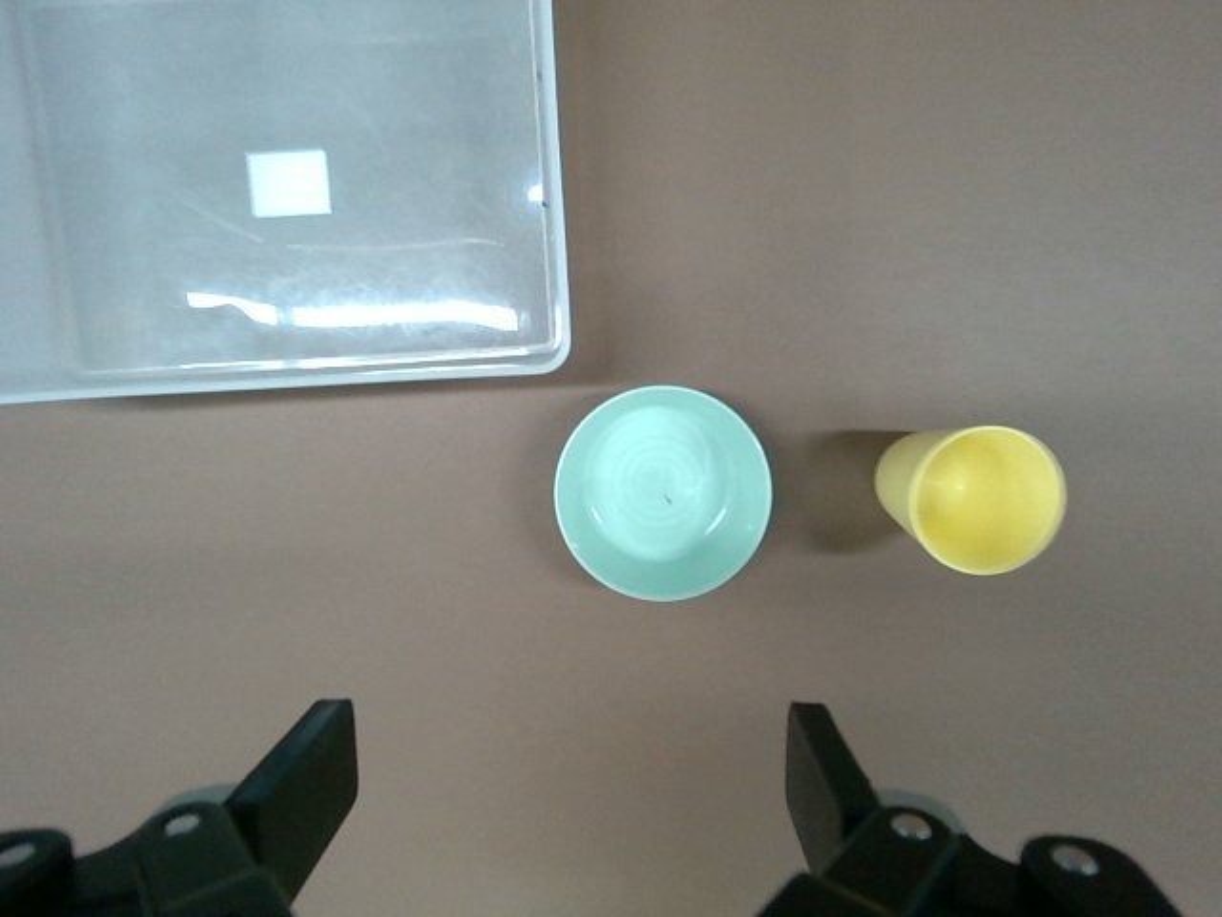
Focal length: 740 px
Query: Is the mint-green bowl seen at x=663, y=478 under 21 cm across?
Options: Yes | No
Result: Yes
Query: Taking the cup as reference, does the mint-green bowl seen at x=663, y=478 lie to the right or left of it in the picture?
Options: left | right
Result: left
